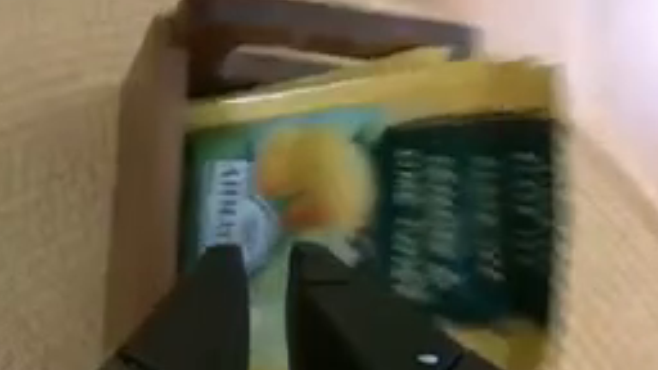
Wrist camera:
the point at x=463, y=253 observed depth: 16.1 cm
the yellow-green tea packet at x=373, y=217 observed depth: 16.4 cm
the point at x=358, y=119 depth: 16.8 cm
farther of the brown wooden three-compartment tray at x=268, y=39 and the point at x=132, y=111: the point at x=132, y=111
